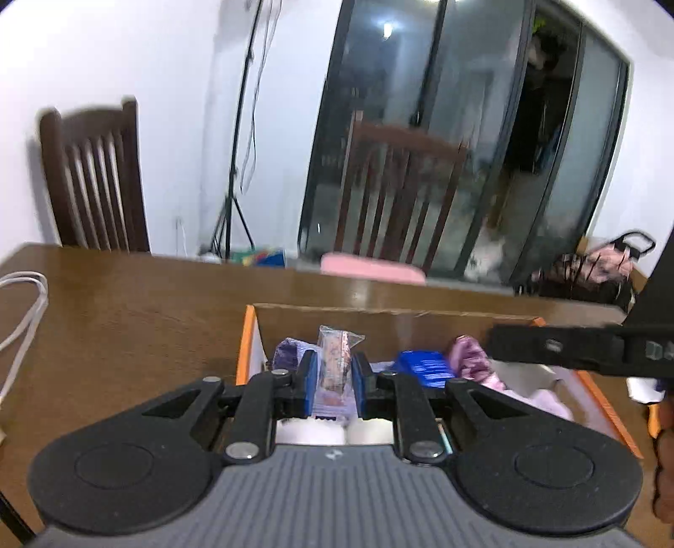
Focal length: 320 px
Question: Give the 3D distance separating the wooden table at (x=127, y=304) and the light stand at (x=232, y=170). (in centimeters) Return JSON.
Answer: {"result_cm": 124.4}

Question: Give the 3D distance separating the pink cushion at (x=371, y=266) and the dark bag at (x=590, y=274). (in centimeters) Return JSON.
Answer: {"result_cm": 156.5}

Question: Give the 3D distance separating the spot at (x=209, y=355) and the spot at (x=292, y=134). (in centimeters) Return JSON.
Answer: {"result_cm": 150.3}

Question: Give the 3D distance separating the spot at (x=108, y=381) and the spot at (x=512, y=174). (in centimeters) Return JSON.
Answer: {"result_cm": 255.6}

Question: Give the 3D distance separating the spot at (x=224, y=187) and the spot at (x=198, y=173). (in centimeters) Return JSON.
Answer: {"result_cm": 17.1}

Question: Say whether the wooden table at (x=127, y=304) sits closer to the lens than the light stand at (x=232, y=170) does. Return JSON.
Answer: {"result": true}

